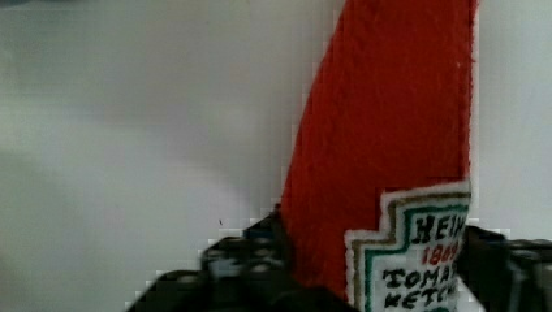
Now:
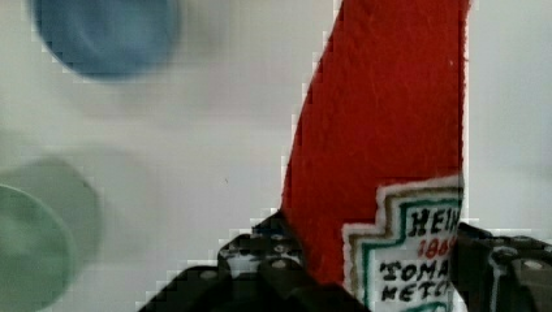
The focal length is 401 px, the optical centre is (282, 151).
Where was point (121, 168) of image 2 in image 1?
out of view
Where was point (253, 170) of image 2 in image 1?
[171, 160]
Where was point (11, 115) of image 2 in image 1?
out of view
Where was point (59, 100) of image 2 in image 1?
out of view
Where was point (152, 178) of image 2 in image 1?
out of view
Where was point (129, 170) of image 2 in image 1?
out of view
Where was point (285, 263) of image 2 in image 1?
on the gripper
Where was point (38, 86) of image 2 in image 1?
out of view
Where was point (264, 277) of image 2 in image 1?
on the gripper
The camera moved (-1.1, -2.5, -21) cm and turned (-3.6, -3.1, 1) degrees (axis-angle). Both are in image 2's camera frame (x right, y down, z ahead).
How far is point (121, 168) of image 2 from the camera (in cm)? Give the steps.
Same point in image 1: out of view, so can't triangulate
Estimated depth ≈ 39.4 cm
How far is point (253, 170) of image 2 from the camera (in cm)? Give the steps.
Same point in image 1: (171, 160)
Lens distortion: small
Without the rotation = (171, 160) rotated by (3.6, 3.1, -1) degrees = (194, 137)
Disparity in x = 194 − 253 = -59 px
Pixels from centre = 194 − 282 = -88 px
Depth = (focal length × move right − pixels from centre × move ahead) / disparity = (401 × (-1.1) − (-88) × (-21)) / (-59) = (-441.1 − 1848) / (-59) = -2289.1 / (-59) = 38.8 cm
